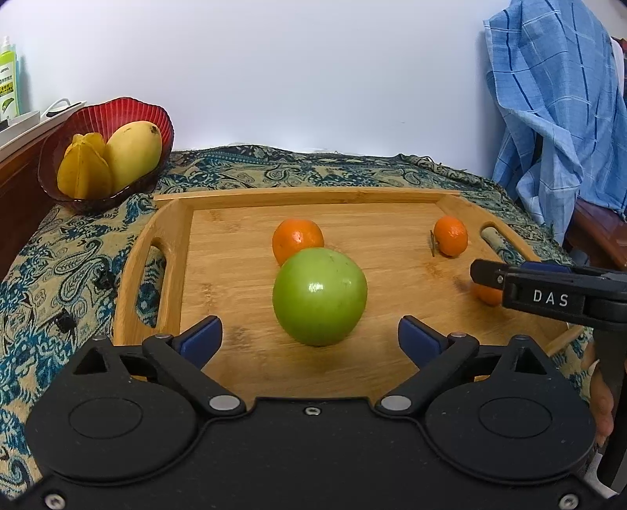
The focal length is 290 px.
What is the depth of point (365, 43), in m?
0.482
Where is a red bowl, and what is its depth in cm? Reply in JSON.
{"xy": [105, 117], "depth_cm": 36.6}
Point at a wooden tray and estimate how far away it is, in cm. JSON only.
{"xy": [214, 238], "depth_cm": 26.2}
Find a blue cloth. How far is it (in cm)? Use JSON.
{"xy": [532, 73], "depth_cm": 46.5}
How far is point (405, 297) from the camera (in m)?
0.230
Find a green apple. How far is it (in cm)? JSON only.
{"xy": [321, 289], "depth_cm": 16.3}
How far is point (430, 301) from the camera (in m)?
0.229
